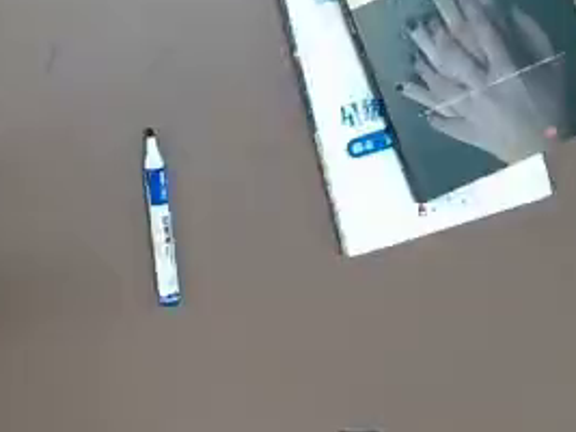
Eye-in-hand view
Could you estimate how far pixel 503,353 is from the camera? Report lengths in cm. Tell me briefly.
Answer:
The range from the camera to pixel 503,353 is 73.0 cm.
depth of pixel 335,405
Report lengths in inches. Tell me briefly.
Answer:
Pixel 335,405 lies at roughly 27.5 in from the camera.
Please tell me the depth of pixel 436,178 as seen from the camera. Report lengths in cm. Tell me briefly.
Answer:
Relative to the camera, pixel 436,178 sits at a depth of 66.6 cm.
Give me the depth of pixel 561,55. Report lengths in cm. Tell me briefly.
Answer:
Seen from the camera, pixel 561,55 lies at a depth of 66.8 cm.
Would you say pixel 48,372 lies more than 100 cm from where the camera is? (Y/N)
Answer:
N
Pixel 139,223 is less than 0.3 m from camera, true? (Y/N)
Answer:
N
